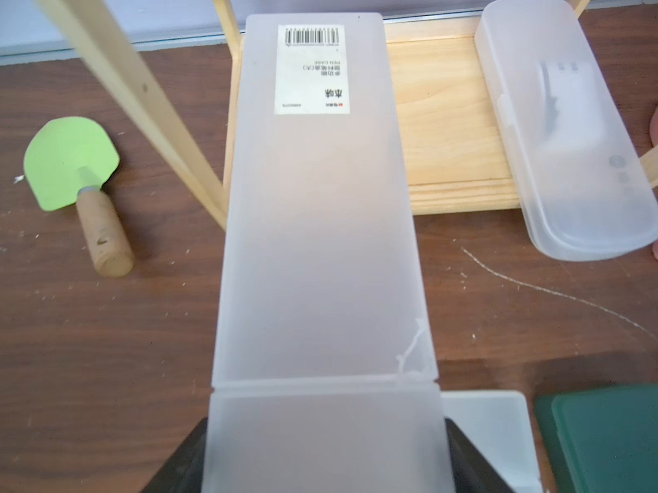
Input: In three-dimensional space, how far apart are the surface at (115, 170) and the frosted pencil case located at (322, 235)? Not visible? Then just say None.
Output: The real-world distance between the surface at (115, 170) and the frosted pencil case located at (322, 235) is approximately 248 mm.
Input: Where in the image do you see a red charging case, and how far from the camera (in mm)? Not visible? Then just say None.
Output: None
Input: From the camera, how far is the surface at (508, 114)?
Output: Along the camera's viewing axis, the surface at (508, 114) is 216 mm out.
